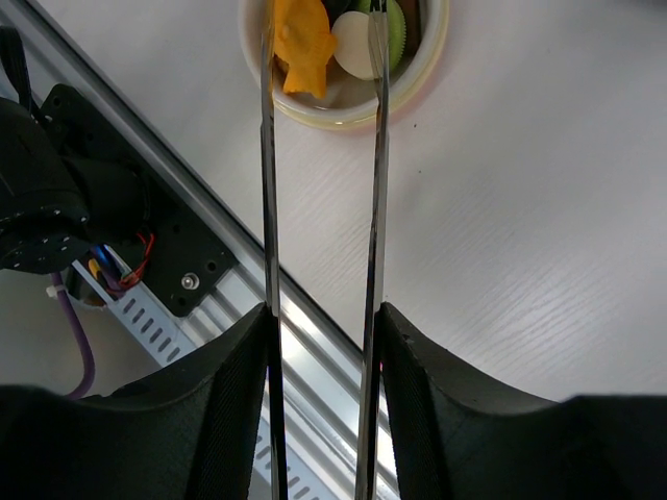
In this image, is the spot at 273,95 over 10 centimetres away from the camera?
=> yes
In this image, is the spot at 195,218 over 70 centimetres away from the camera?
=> no
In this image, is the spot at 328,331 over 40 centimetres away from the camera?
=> no
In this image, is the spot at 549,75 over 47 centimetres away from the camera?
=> no
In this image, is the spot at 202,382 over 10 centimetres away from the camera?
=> no
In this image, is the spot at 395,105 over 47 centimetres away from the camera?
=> no
